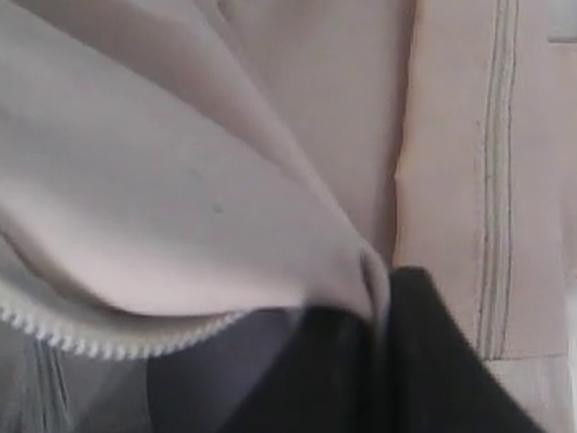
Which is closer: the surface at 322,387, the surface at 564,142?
The surface at 322,387.
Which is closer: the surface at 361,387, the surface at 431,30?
The surface at 361,387.
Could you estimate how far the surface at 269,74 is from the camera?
About 0.270 m.
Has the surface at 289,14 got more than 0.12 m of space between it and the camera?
Yep.
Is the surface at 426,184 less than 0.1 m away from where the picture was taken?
Nope.
